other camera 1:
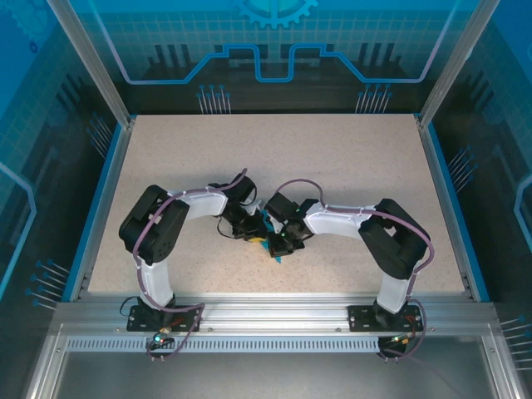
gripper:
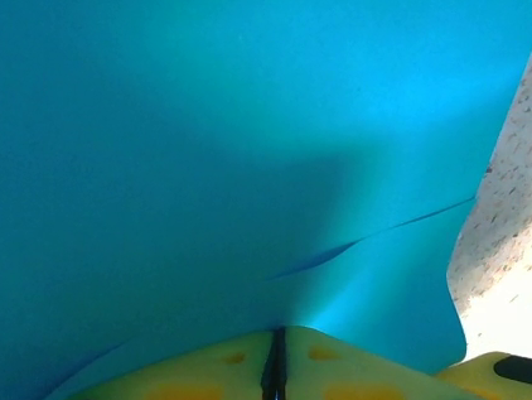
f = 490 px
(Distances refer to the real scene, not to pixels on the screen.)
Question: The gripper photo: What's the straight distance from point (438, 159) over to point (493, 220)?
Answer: It's about 4.4 cm.

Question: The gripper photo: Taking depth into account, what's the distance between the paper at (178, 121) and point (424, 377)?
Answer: approx 4.9 cm

